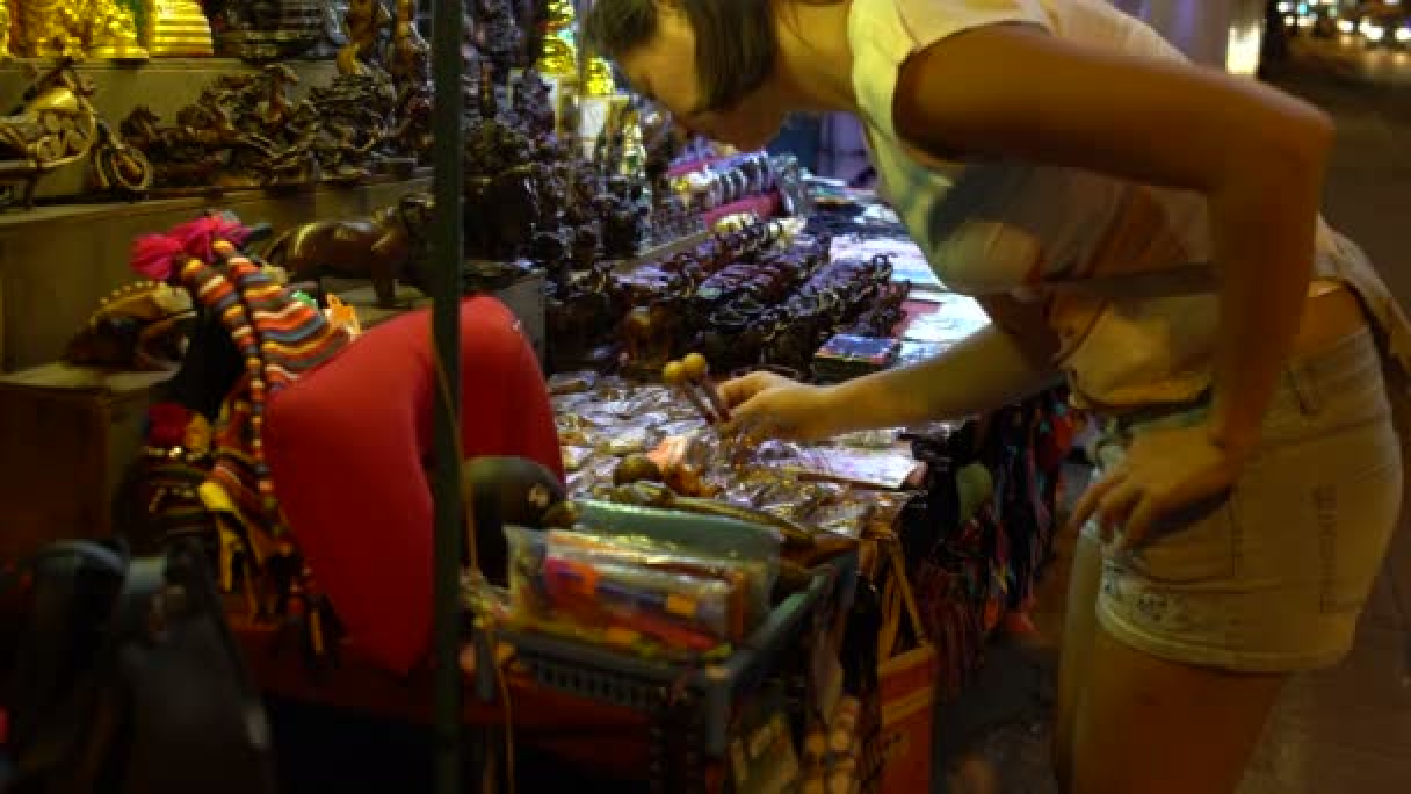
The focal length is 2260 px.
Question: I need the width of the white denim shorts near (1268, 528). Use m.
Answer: 0.32 metres.

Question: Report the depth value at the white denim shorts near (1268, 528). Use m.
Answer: 2.04 metres.

